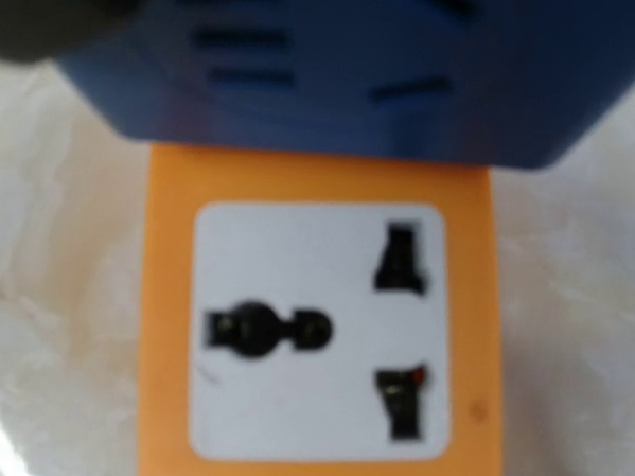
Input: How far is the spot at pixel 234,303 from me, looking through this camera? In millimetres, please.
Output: Roughly 65 mm from the viewpoint.
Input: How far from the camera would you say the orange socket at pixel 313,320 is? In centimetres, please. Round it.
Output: Estimated at 7 cm.
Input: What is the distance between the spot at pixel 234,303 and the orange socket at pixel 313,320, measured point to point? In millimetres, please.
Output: The distance is about 10 mm.
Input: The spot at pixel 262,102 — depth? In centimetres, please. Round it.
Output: 5 cm or so.
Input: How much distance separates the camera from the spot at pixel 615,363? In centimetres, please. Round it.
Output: About 11 cm from the camera.
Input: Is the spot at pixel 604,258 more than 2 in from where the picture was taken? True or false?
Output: true
